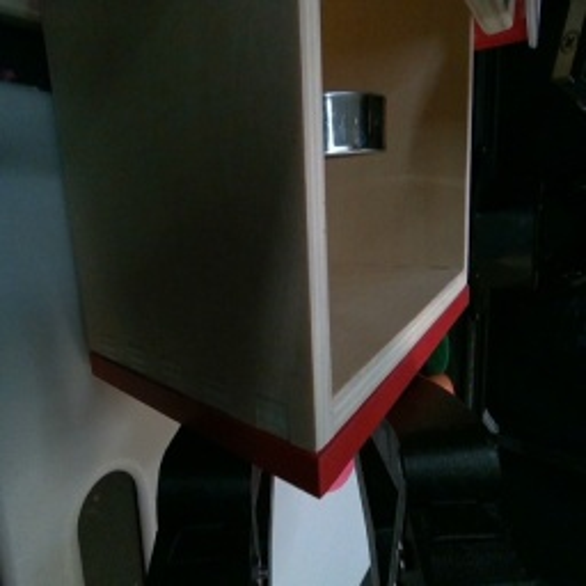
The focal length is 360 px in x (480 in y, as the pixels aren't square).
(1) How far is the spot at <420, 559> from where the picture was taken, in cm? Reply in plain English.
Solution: The depth of the spot at <420, 559> is 6.5 centimetres.
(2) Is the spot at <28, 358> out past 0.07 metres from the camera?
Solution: Yes
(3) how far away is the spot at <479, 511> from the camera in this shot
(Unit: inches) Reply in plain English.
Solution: The depth of the spot at <479, 511> is 2.8 inches.
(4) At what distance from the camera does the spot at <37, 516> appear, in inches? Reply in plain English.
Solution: Relative to the camera, the spot at <37, 516> sits at a depth of 4.5 inches.
